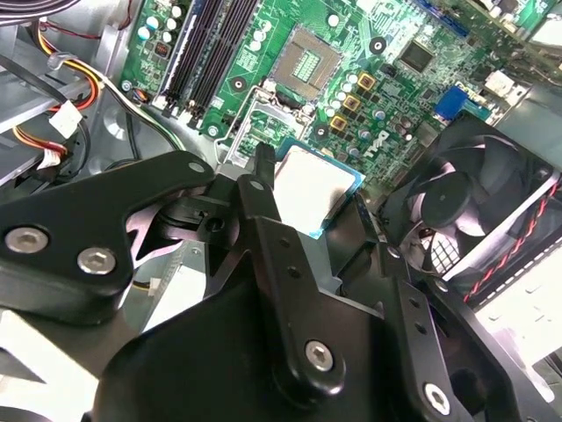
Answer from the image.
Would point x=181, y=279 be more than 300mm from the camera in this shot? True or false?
false
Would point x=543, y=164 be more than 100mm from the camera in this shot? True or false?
true
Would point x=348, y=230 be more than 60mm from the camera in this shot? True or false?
true
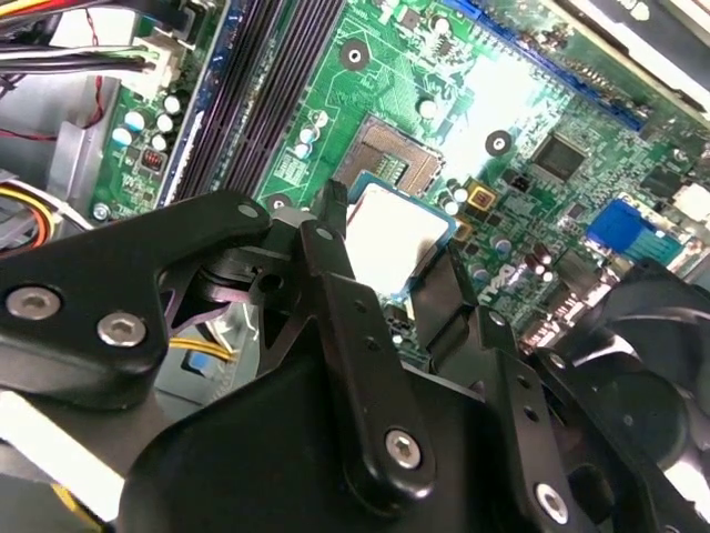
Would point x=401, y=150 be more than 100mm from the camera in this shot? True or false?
true
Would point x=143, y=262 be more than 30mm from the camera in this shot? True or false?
true
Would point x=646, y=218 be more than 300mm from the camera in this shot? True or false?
false
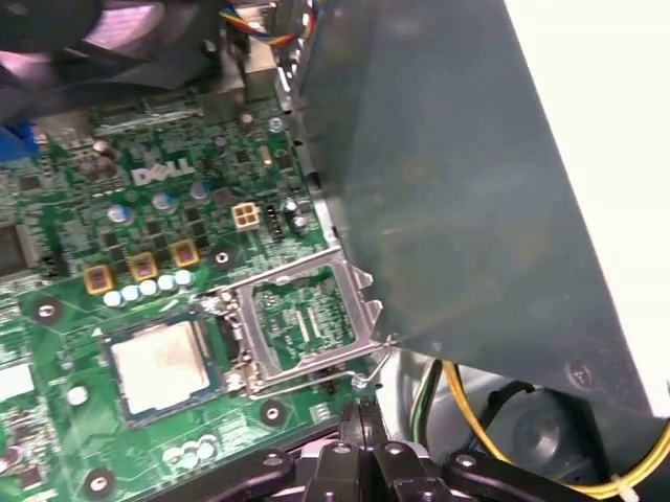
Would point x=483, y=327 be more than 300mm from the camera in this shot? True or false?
false
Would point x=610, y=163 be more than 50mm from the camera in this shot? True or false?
true
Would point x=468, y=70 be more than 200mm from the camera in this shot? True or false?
false
